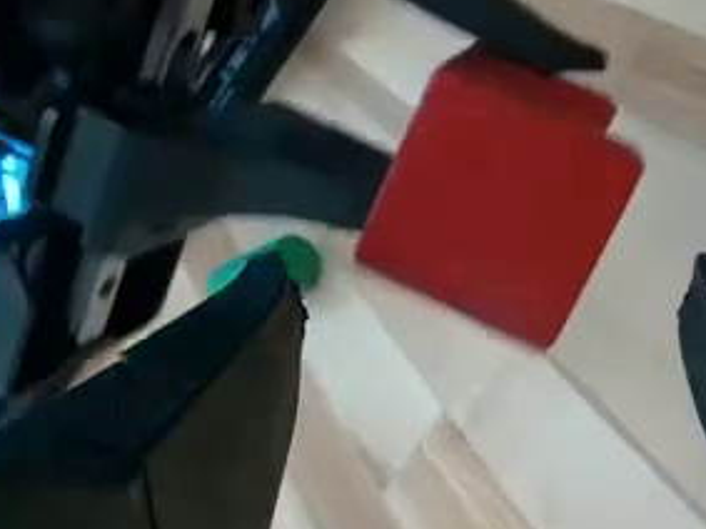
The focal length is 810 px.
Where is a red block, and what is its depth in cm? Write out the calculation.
Location: (510, 185)
Endpoints: (401, 143), (607, 239)
Apparent span = √((607 − 401)² + (239 − 143)²) = 227 px
True span ≈ 2.9 cm
Distance = focal length × true span ÷ apparent span = 810 × 2.9 ÷ 227 = 10.3 cm
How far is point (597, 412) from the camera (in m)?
0.272
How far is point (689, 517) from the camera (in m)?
0.237
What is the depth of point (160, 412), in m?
0.064
